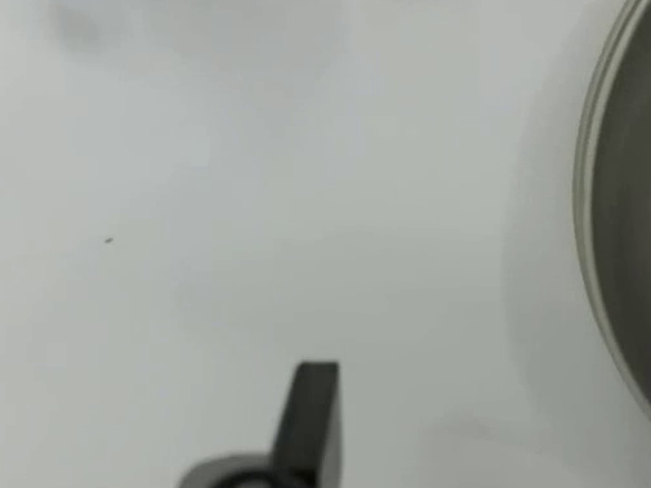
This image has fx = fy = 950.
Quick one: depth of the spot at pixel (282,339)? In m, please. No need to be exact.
about 0.35 meters
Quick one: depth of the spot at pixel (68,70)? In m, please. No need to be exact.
about 0.34 meters
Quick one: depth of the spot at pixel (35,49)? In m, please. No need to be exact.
about 0.34 meters
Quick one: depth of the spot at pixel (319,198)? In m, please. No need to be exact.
about 0.34 meters
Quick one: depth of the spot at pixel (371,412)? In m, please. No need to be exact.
about 0.35 meters
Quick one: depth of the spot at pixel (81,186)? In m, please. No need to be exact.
about 0.35 meters
